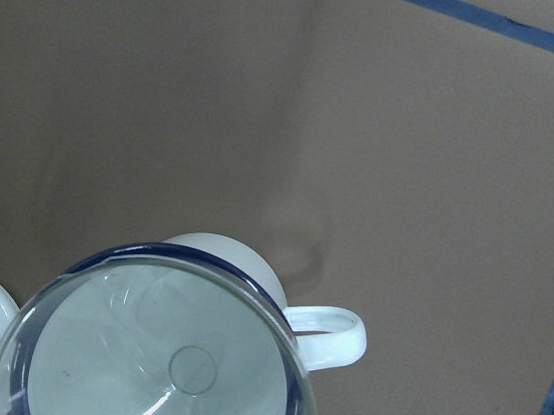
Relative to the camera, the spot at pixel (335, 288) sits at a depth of 10 in.
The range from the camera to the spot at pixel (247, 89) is 10 in.
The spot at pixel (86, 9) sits 10 in from the camera.
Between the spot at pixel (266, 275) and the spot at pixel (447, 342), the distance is 4 in.
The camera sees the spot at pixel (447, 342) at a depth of 11 in.
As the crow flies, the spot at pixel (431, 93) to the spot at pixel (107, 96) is 7 in.
